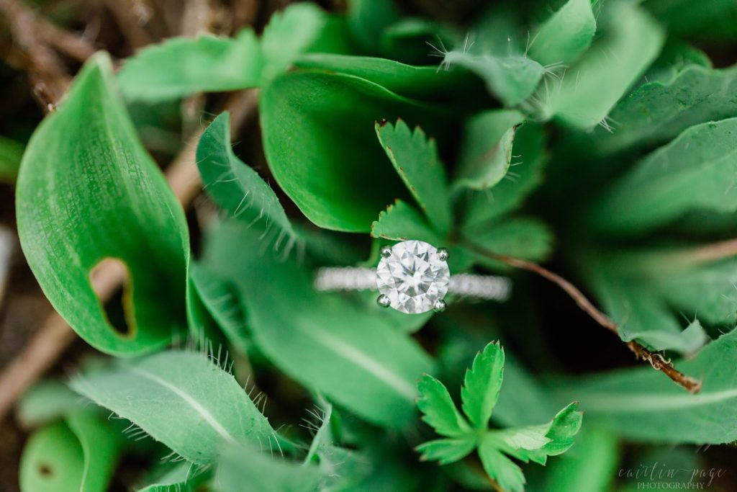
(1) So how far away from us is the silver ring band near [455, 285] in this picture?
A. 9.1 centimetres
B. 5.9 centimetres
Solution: A
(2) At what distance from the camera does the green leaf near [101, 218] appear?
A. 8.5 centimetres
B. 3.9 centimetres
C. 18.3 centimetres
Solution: A
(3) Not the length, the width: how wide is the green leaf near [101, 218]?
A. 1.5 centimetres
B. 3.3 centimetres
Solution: A
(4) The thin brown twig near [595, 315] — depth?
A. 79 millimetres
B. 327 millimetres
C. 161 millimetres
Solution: A
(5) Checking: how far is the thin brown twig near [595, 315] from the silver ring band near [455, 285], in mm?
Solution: 17 millimetres
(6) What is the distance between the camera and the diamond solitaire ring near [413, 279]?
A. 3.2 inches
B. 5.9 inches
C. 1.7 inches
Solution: A
